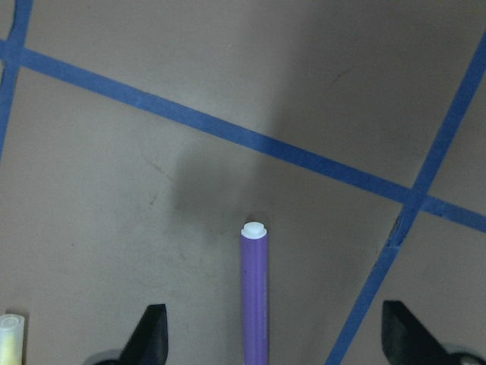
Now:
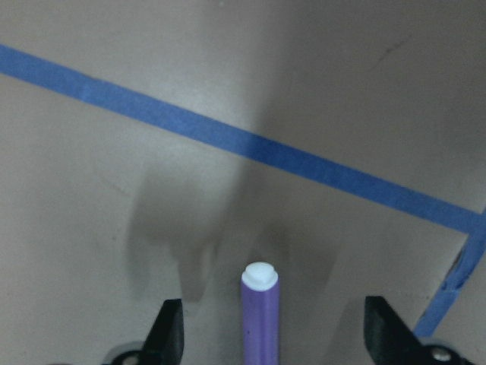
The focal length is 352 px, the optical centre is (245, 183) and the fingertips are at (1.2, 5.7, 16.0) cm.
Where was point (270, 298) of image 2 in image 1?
[261, 246]
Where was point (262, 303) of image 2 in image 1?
[255, 249]
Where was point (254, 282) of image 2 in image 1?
[250, 235]
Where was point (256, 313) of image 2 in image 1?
[251, 255]
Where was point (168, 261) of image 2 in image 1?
[192, 220]
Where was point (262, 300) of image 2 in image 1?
[255, 247]
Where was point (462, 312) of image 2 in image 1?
[403, 264]
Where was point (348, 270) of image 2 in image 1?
[318, 229]
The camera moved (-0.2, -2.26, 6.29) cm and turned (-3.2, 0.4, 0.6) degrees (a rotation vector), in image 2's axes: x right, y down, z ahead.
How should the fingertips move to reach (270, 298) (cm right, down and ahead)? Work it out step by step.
In image 1: (261, 246)
Lens distortion: small
Without the rotation = (261, 246) rotated by (3.2, -0.4, -0.6) degrees = (259, 226)
Parallax in y = 226 - 298 = -72 px
Pixels from centre = 226 - 183 = 43 px
Depth = (focal length * move down - pixels from centre * move ahead) / parallax = (352 * (-2.26) - 43 * 6.29) / (-72) = (-795.52 - 270.47) / (-72) = -1065.99 / (-72) = 14.8 cm
Right of the camera = (x - centre x) * depth / focal length = (270 - 245) * 14.8 / 352 = 1.1 cm
Down from the camera = (y - centre y) * depth / focal length = (298 - 183) * 14.8 / 352 = 4.8 cm
Offset = (right, down, depth) - fingertips = (1.1, 4.8, 14.8) - (1.2, 5.7, 16.0) = (-0.1, -0.9, -1.2) cm
If I closed now, would that point be between the fingertips? maybe
